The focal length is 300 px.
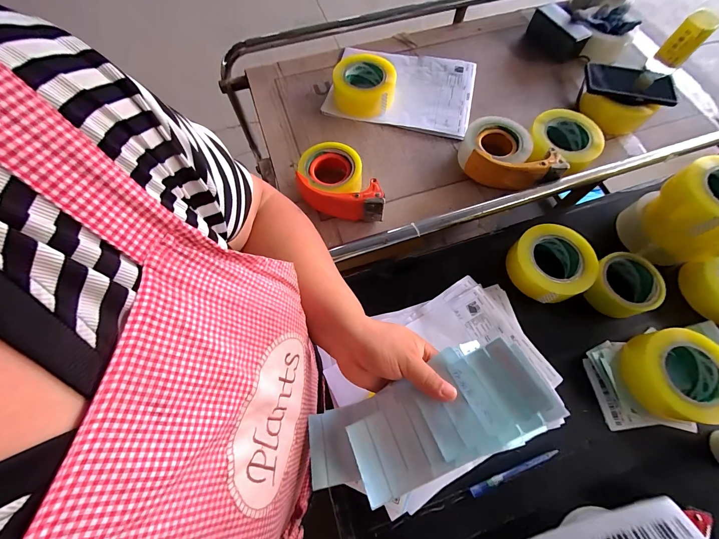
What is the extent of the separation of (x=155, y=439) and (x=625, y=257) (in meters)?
0.641

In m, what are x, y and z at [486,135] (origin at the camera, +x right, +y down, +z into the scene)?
(0.236, -0.248, 0.559)

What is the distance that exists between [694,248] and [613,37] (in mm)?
519

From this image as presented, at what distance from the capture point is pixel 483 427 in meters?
0.280

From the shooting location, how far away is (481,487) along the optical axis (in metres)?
0.401

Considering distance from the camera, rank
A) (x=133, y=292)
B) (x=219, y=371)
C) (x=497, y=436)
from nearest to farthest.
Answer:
(x=133, y=292), (x=219, y=371), (x=497, y=436)

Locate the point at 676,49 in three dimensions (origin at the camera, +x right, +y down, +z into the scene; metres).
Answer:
(0.668, -0.463, 0.637)

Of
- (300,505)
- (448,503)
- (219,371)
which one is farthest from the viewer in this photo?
(448,503)

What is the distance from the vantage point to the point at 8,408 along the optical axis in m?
0.131

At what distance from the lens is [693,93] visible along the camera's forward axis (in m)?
0.658

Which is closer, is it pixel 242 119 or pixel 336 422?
pixel 336 422

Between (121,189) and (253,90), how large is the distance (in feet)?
1.907

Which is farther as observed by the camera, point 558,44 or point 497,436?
point 558,44

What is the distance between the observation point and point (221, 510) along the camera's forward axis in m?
0.197

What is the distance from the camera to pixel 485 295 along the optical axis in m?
0.502

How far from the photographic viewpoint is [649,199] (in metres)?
0.530

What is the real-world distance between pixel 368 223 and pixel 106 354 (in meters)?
0.417

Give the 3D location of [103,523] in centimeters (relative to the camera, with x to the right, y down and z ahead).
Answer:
(-12.3, 12.3, 14.6)

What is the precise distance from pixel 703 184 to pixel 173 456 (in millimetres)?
699

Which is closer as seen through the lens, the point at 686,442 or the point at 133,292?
the point at 133,292

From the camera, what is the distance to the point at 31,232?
142 mm

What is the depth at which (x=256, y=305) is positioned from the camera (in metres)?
0.251

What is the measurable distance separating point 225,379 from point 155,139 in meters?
0.175
